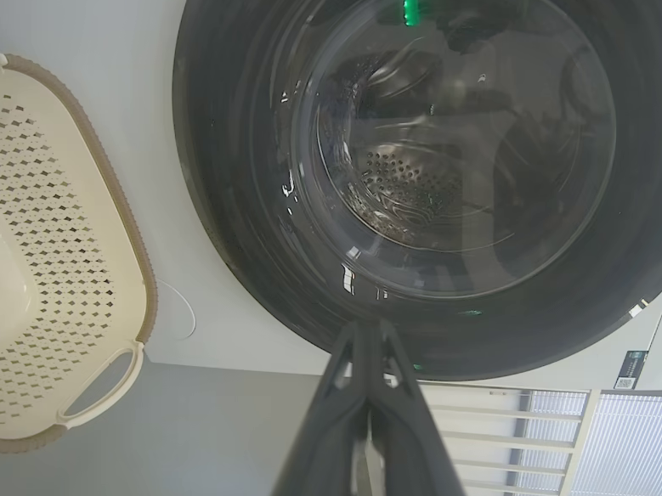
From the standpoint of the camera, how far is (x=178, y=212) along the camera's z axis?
49.8 cm

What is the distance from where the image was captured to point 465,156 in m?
0.406

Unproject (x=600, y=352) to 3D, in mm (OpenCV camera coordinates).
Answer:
(307, 119, 441)

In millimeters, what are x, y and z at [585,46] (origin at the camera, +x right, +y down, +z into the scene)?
(211, -169, 325)

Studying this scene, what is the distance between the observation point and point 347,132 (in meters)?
0.426

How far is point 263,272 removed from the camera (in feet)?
1.467

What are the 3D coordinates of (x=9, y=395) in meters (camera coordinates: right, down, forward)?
(-0.267, 0.123, 0.368)

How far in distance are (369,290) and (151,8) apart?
0.335 m

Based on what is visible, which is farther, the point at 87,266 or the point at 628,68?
the point at 87,266

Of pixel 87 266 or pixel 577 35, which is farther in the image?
pixel 87 266

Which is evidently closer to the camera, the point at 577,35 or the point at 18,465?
the point at 577,35

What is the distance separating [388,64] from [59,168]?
32.8 cm

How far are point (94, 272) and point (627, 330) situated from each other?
1.882ft

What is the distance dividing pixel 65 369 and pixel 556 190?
48.1 cm

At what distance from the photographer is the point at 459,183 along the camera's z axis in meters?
0.418

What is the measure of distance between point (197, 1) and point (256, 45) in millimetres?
58

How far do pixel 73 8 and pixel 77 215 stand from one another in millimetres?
196

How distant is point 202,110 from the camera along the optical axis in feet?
1.290

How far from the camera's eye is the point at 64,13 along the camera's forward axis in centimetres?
42.0

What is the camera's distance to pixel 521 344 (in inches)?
16.26

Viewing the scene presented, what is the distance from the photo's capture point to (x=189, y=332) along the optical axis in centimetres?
59.9
